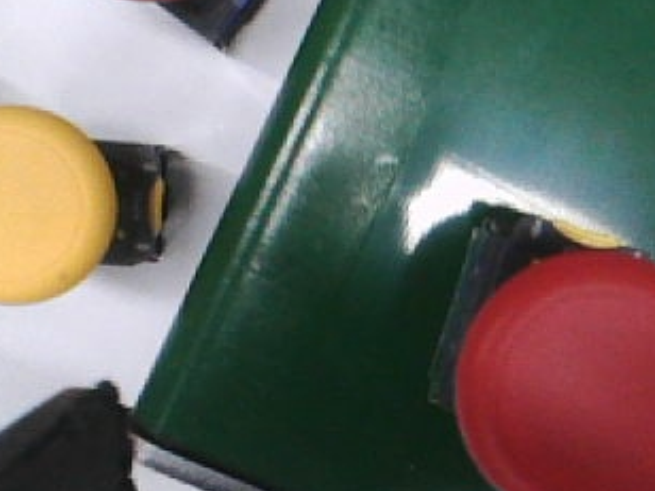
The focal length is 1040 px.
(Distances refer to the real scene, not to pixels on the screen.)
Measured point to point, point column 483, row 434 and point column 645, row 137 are 0.093 metres apart.
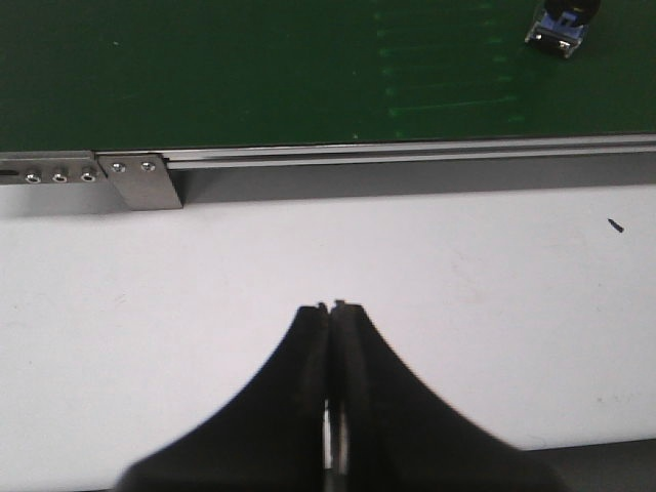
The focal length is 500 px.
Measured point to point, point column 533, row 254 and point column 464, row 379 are 0.101 metres apart.
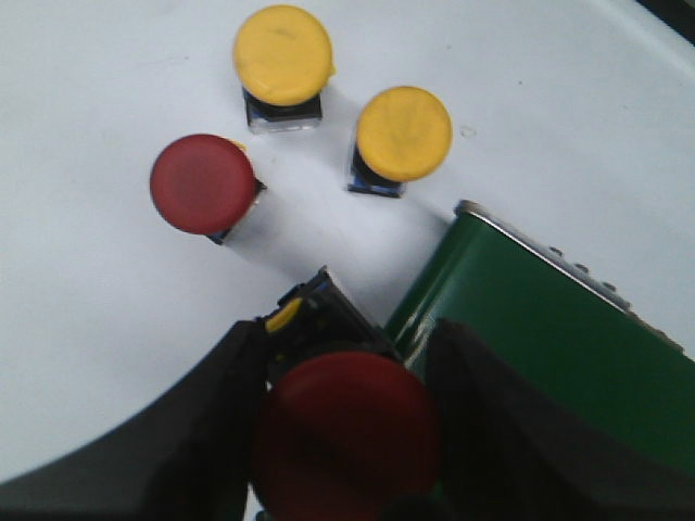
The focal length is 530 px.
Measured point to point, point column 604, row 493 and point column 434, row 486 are 0.047 metres apart.
